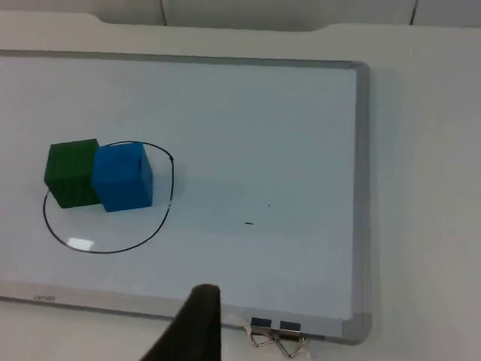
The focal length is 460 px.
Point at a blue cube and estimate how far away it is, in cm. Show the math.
Pixel: (122, 171)
Edge pixels: (117, 145), (125, 209)
Apparent span = sqrt((125 - 117)^2 + (209 - 145)^2) = 64 px
Real span: about 6.6 cm
Distance from the camera = focal length * real span / apparent span = 460 * 6.6 / 64 = 47.4 cm
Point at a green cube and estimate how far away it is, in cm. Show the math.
Pixel: (69, 168)
Edge pixels: (71, 142), (71, 207)
Apparent span = 207 - 142 = 65 px
Real span: about 6.7 cm
Distance from the camera = focal length * real span / apparent span = 460 * 6.7 / 65 = 47.4 cm
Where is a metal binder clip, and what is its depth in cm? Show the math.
Pixel: (259, 325)
Edge pixels: (262, 319), (262, 346)
Apparent span = 346 - 319 = 27 px
Real span: about 2.1 cm
Distance from the camera = focal length * real span / apparent span = 460 * 2.1 / 27 = 35.8 cm
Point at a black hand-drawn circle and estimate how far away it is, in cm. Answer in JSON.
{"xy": [72, 248], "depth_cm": 45.7}
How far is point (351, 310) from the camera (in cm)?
39.1
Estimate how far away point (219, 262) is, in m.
0.431
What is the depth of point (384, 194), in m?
0.474
